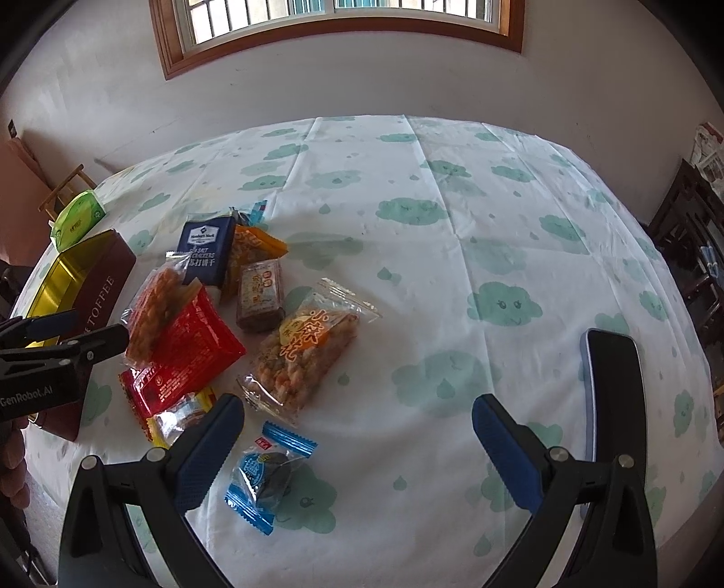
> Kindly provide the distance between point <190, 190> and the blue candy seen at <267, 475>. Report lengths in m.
0.394 m
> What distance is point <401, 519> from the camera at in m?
0.121 m
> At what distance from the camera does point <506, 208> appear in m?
0.264 m
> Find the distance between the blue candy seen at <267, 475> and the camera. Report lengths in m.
0.120 m
